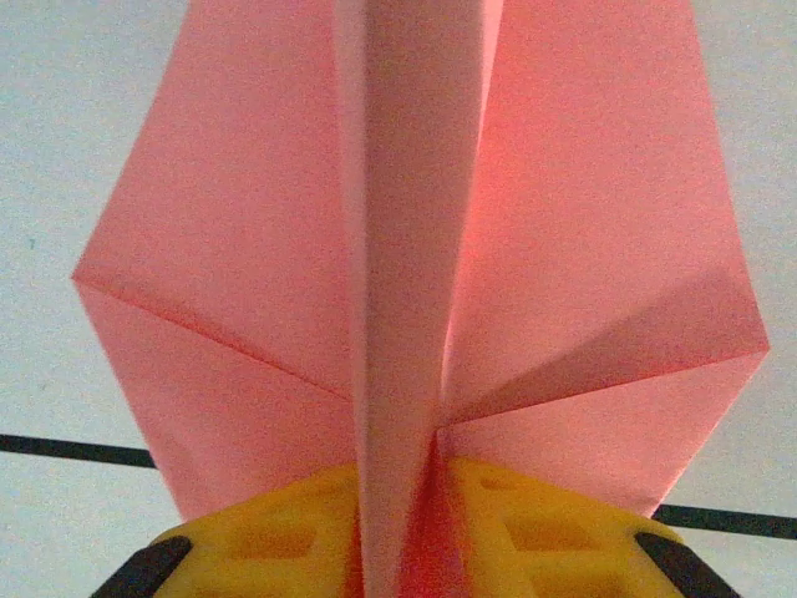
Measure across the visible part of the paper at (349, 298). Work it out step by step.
Physical size ≈ 12.6 cm
Edge pixels: (82, 298), (754, 298)
Size in the image = 754 - 82 = 672 px
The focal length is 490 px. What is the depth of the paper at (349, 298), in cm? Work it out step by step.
Distance = focal length * physical size / size in the image = 490 * 12.6 / 672 = 9.2 cm
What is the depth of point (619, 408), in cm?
8.6
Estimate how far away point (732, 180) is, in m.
0.081
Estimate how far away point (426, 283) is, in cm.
8.9
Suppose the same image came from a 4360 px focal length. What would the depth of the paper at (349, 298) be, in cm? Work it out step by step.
Distance = focal length * physical size / size in the image = 4360 * 12.6 / 672 = 81.8 cm
